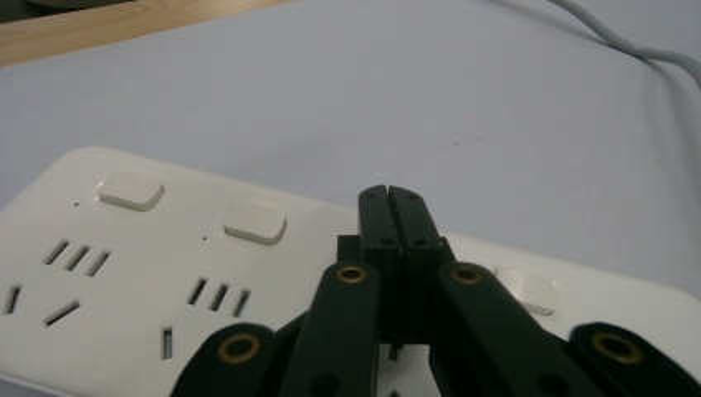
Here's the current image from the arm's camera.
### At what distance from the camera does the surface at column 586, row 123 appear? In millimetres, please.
The surface at column 586, row 123 sits about 208 mm away.

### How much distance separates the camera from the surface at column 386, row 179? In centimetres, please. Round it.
The surface at column 386, row 179 sits about 17 cm away.

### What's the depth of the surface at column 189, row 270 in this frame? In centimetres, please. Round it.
I'd estimate 10 cm.

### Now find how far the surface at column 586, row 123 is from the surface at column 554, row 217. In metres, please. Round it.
Around 0.08 m.

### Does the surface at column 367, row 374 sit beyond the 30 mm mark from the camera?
Yep

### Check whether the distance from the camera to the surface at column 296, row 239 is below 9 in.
Yep

